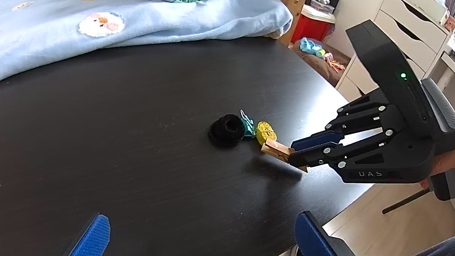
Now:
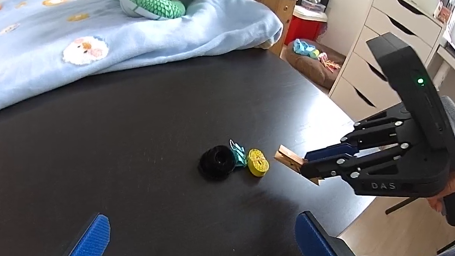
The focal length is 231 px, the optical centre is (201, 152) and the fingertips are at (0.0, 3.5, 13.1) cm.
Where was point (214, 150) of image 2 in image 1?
[225, 119]
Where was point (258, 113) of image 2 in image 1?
[266, 94]
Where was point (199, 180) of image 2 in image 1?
[209, 146]
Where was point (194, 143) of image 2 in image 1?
[205, 114]
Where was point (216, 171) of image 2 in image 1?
[226, 138]
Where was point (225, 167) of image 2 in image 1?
[235, 135]
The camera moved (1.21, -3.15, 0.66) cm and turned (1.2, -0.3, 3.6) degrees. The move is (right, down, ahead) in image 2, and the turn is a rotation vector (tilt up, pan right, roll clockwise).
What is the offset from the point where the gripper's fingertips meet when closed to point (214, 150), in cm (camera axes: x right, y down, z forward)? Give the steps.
Same point in image 1: (225, 119)
Lens distortion: small
With the camera's turn undone = (225, 119) rotated by (-1.2, 0.3, -3.6) degrees = (224, 122)
Disparity in y = 122 - 150 = -28 px
Pixels from centre = 122 - 152 = -30 px
Depth = (focal length × move down - pixels from centre × move ahead) / disparity = (231 × (-3.15) - (-30) × 0.66) / (-28) = (-727.65 - (-19.8)) / (-28) = -707.85 / (-28) = 25.3 cm
Right of the camera = (x - centre x) × depth / focal length = (214 - 201) × 25.3 / 231 = 1.4 cm
Down from the camera = (y - centre y) × depth / focal length = (150 - 152) × 25.3 / 231 = -0.2 cm
Offset = (right, down, depth) - fingertips = (1.4, -0.2, 25.3) - (0.0, 3.5, 13.1) = (1.4, -3.7, 12.2) cm
If I closed now, would that point be between the fingertips? no
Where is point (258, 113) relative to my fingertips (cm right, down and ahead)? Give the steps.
Same point in image 1: (266, 94)
Lens distortion: too large to triangulate
Depth by eye ≈ 32.7 cm
Right of the camera ≈ 8.3 cm
Down from the camera ≈ -5.8 cm
Offset = (right, down, depth) - fingertips = (8.3, -5.8, 32.7) - (0.0, 3.5, 13.1) = (8.3, -9.3, 19.6) cm
If I closed now, would that point be between the fingertips? no
